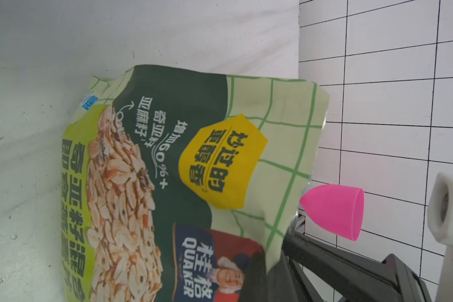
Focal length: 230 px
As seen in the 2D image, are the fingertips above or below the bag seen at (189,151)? Below
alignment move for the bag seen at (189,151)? Left by 3.1 centimeters and up by 3.4 centimeters
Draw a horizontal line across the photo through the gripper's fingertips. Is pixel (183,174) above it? Yes
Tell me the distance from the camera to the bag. 10.3 centimeters
